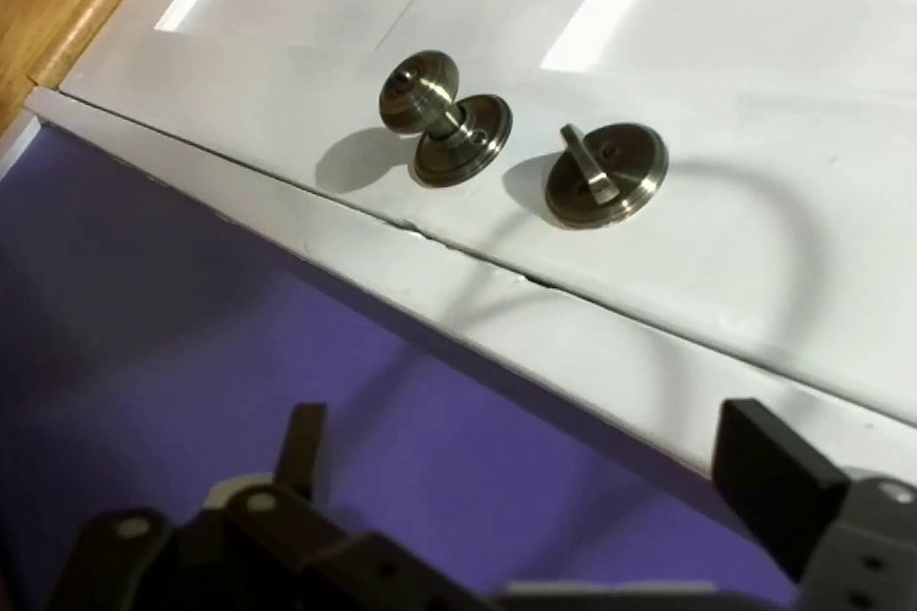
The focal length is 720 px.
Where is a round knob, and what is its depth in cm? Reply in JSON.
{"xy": [423, 82], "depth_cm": 39.5}
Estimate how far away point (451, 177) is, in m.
0.426
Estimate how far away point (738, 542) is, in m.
0.250
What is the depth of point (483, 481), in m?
0.321
